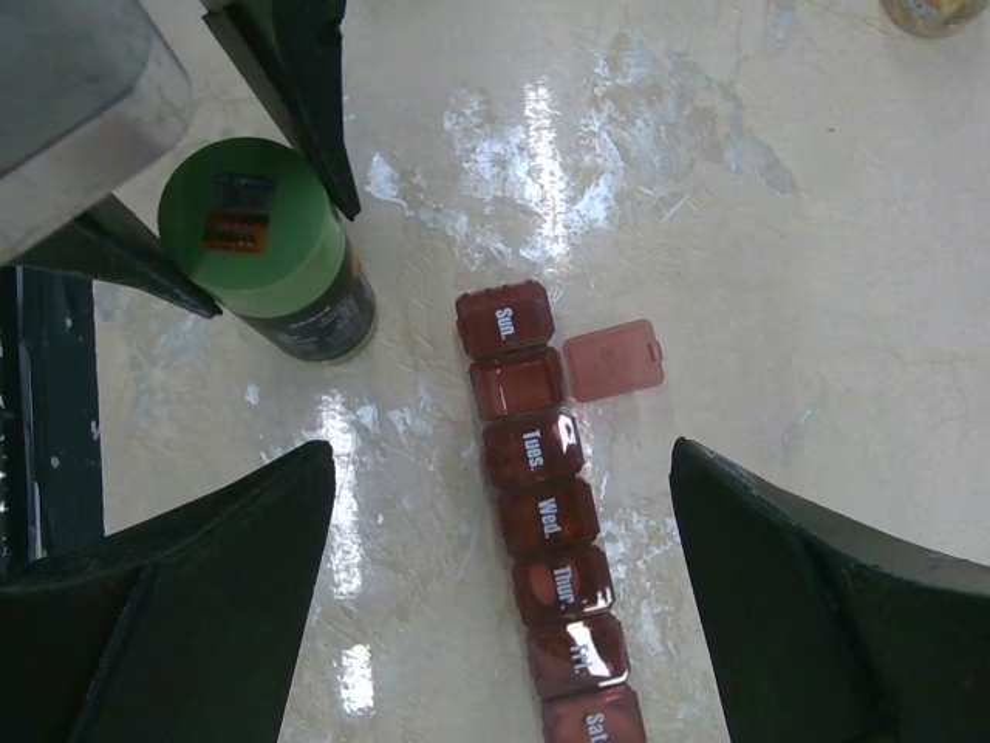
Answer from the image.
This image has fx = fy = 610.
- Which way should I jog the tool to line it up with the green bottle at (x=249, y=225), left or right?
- Left
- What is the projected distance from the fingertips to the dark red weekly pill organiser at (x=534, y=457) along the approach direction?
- About 5.6 cm
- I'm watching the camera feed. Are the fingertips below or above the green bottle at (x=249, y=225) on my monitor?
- Below
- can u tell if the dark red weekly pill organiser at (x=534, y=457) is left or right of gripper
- Right
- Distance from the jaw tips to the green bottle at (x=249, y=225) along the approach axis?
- About 6.6 cm
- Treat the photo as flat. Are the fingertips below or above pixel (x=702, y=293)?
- Below
